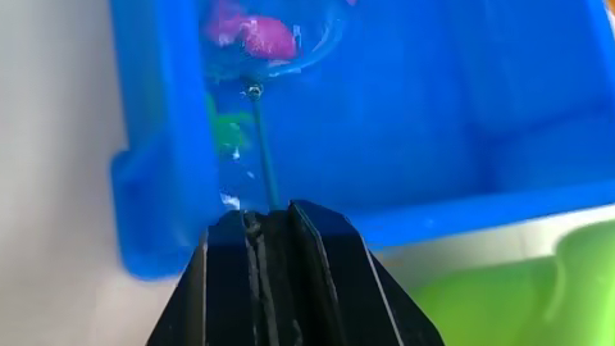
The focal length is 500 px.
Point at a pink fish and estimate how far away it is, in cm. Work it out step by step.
Pixel: (267, 37)
Endpoints: (211, 18), (297, 52)
Size in pixels = √((297 - 211)² + (52 - 18)²) = 92 px
Real size ≈ 3.9 cm
Depth = focal length · real size / size in pixels = 500 · 3.9 / 92 = 21.2 cm
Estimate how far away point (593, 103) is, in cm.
22.7
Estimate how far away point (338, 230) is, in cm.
7.6
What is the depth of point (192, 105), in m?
0.116
